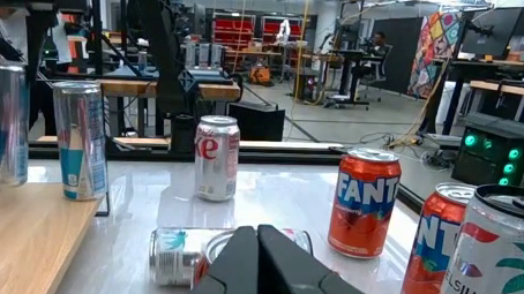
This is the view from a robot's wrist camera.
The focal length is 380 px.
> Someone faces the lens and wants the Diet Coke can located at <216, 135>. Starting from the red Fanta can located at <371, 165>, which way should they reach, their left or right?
Right.
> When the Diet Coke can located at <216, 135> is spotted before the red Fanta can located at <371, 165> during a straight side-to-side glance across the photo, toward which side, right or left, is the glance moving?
Right.
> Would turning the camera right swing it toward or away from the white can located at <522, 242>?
Toward.
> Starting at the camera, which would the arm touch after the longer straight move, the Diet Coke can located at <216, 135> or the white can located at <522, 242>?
The Diet Coke can.
